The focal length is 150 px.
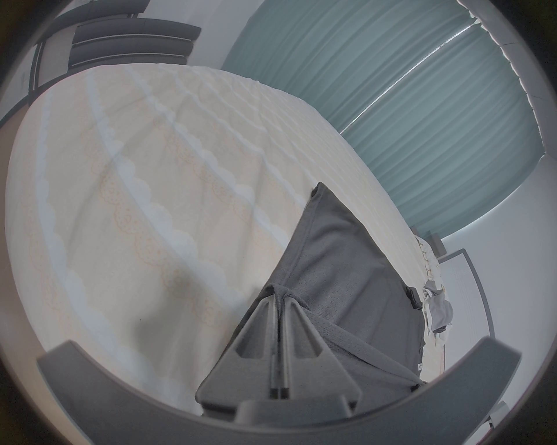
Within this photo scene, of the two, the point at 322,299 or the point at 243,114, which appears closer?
the point at 322,299

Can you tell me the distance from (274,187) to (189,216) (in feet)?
0.363

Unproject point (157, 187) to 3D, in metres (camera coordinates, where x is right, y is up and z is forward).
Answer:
(-0.097, 0.028, 0.100)

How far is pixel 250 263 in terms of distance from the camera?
12.3cm

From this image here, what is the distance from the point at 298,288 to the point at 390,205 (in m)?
0.976

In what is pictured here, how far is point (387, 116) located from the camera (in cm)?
94.8

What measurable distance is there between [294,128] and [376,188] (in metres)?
0.583

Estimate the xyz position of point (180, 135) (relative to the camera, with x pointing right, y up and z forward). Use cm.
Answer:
(-10.9, 9.8, 13.6)

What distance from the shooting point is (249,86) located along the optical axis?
1.213 feet

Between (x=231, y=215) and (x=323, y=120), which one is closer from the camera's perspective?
(x=231, y=215)

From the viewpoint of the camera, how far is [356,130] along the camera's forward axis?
1157 millimetres

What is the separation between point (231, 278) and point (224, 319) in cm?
3.0

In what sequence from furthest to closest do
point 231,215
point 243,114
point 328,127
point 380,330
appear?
1. point 328,127
2. point 243,114
3. point 380,330
4. point 231,215

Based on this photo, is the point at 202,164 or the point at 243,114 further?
the point at 243,114

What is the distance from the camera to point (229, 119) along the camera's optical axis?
8.35 inches

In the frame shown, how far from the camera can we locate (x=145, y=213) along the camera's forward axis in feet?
0.286

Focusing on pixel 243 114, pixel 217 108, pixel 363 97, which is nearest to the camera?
pixel 217 108

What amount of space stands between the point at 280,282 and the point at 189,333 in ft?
0.261

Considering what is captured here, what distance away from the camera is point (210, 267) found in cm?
10.1

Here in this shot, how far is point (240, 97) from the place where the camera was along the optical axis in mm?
291

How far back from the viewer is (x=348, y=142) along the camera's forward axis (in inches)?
49.19

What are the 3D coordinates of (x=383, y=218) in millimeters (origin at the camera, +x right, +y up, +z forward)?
(398, 17, 499)

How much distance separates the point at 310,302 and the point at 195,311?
9.7 centimetres
